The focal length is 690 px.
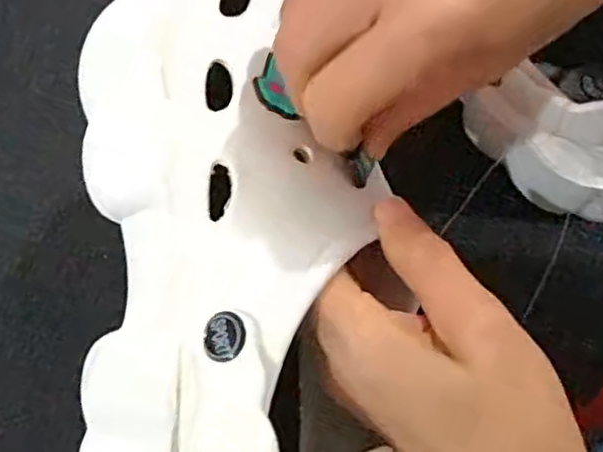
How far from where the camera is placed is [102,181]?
25.5cm

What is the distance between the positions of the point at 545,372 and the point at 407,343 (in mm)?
46

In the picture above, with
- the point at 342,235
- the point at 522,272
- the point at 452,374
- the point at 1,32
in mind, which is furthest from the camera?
the point at 522,272

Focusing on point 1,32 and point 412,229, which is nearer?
point 412,229

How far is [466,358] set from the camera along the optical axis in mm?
218

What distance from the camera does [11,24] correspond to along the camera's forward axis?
1.373ft

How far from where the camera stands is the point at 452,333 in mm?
224

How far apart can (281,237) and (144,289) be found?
55 mm

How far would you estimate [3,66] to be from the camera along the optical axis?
42.4 cm

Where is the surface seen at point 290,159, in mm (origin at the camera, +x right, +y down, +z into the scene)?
(-4, -24, 247)

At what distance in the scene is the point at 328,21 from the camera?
0.21 metres

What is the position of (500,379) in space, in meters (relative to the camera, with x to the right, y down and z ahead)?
(0.062, 0.048, 0.215)

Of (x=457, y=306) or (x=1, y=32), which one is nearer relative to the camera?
(x=457, y=306)

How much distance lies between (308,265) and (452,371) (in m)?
0.06

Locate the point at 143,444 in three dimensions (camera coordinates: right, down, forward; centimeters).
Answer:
(-5.2, 7.2, 22.7)

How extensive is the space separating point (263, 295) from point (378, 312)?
0.04 meters

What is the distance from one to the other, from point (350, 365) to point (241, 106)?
99 mm

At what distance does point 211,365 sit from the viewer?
219 millimetres

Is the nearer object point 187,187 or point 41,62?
point 187,187

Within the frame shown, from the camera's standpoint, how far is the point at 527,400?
0.21 metres

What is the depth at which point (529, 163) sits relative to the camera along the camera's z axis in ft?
1.05

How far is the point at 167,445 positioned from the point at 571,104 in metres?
0.20

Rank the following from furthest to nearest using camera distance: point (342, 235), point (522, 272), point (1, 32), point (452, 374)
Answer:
1. point (522, 272)
2. point (1, 32)
3. point (342, 235)
4. point (452, 374)
